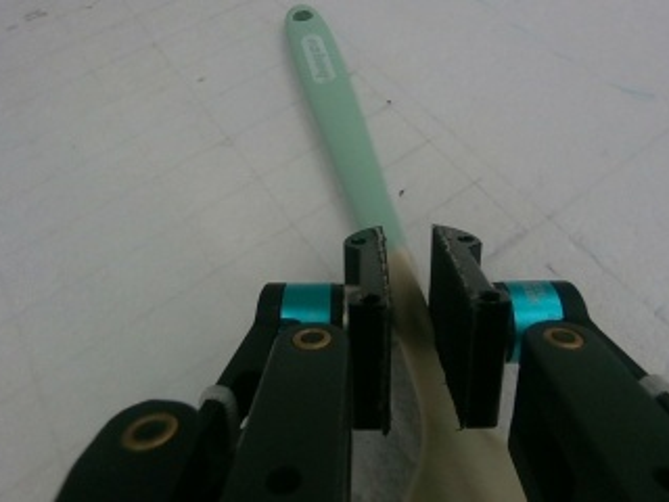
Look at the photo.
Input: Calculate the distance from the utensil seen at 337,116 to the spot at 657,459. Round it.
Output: ~12cm
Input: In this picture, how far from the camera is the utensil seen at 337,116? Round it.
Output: ~14cm
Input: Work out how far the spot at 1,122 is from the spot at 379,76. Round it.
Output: ~12cm
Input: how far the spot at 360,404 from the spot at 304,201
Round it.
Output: ~7cm
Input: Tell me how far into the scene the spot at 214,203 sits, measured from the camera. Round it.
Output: ~13cm
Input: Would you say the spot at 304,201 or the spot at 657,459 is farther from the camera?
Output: the spot at 304,201
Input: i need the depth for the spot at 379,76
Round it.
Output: ~15cm
